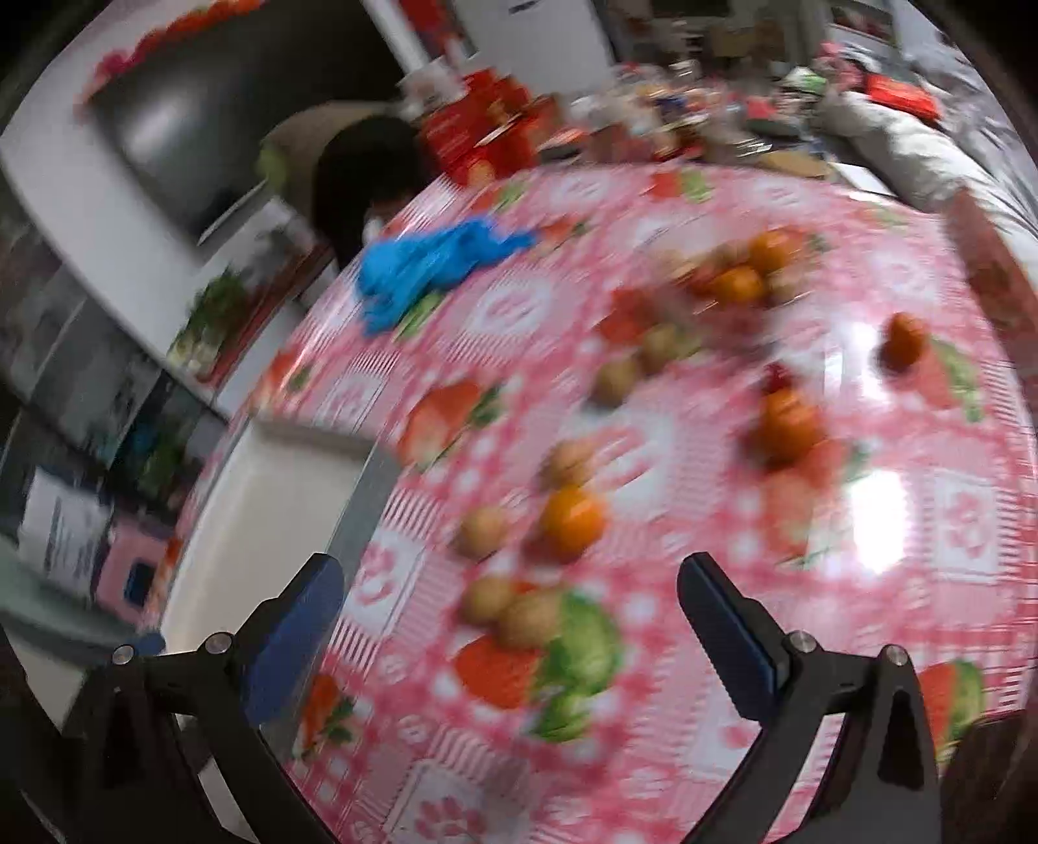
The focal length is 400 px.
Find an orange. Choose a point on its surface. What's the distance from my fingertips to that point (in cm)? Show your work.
Where the fingertips would meet: at (511, 553), depth ≈ 12.9 cm
Orange: at (575, 517), depth ≈ 19.2 cm
Forward = object depth − fingertip depth = 19.2 − 12.9 = 6.3 cm
Right of the fingertips ≈ 3.2 cm
Down from the fingertips ≈ -0.1 cm
Distance = √(forward² + right² + down²) = √(6.3² + 3.2² + (-0.1)²) = 7.1 cm
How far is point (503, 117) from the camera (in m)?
1.913
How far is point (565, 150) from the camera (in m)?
0.626
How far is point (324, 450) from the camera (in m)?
0.327
